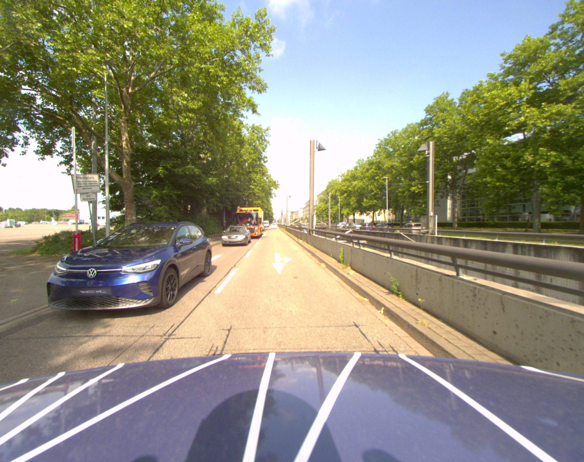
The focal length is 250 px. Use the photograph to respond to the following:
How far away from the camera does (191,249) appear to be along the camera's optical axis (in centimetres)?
585

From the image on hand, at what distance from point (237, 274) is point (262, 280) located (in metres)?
1.30

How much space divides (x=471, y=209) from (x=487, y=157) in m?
47.5

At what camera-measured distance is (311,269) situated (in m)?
9.18

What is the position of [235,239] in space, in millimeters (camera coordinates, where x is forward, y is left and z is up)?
(16711, 3887, -566)

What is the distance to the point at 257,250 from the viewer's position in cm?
1532

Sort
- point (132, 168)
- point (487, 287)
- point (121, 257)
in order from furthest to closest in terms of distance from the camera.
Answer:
point (132, 168)
point (121, 257)
point (487, 287)

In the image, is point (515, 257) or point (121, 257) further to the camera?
point (515, 257)

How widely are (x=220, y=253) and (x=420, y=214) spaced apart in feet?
103

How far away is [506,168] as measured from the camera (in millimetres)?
21247

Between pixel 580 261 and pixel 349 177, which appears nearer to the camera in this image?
pixel 580 261

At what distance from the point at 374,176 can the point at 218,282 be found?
50.6 metres

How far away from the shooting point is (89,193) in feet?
32.9

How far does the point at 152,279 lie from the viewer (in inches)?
160

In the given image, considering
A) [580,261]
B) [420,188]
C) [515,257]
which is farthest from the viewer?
[420,188]

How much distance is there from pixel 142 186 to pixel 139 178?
7.78ft

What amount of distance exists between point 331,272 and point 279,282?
1.74m

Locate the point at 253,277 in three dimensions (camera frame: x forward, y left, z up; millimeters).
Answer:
(7597, 1192, -1423)

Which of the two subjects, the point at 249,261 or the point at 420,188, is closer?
the point at 249,261

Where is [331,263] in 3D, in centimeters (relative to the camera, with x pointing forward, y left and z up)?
(957, -143, -120)

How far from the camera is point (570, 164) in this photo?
18.5 m

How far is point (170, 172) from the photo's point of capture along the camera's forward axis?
18.4 m

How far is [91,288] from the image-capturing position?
3525mm
